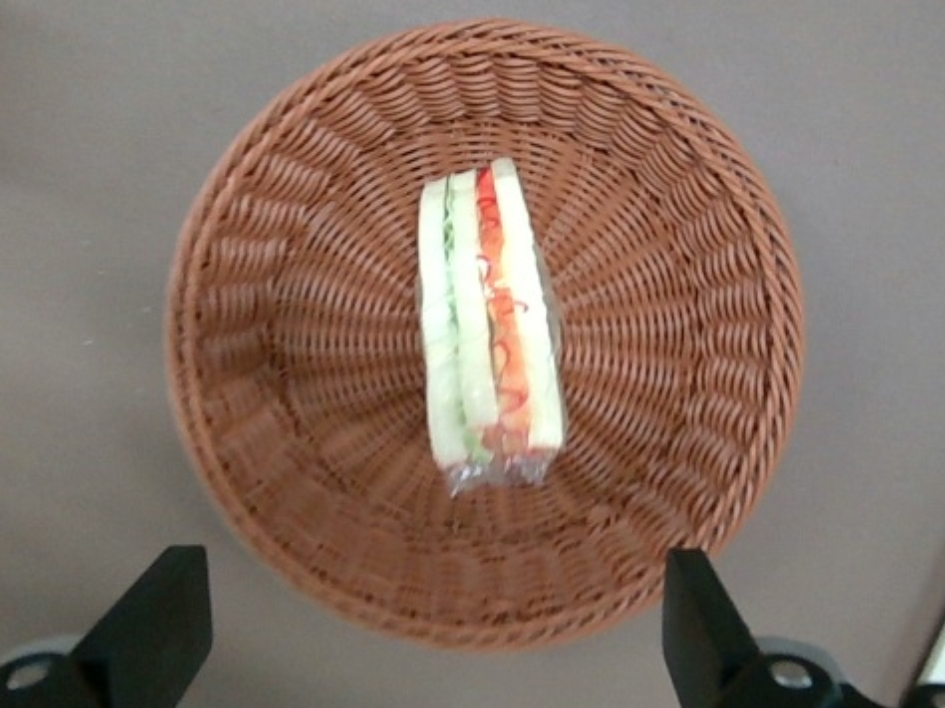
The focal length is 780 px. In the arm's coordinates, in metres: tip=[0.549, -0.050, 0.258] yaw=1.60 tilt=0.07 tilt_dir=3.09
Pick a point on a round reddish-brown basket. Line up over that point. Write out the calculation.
Round reddish-brown basket: pixel (292, 322)
Going straight down, the gripper lands at: (463, 425)
Error right in the image ~ -0.090 m
Error up in the image ~ 0.027 m
Image right, in the arm's axes = (cos(yaw), sin(yaw)) = (cos(1.60), sin(1.60)) = (-0.029, 1.000)
Image up, in the arm's axes = (-sin(yaw), cos(yaw)) = (-1.000, -0.029)
Move = error right * image right + error up * image up = -0.090 * (-0.029, 1.000) + 0.027 * (-1.000, -0.029) = (-0.024, -0.091) m
New position = tip + move = (0.549, -0.050) + (-0.024, -0.091) = (0.525, -0.141) m
Length of the move = sqrt((-0.024)**2 + (-0.091)**2) = 0.094 m
Lined up before the move (within 0.02 m)? 0.094 >= 0.02, so no
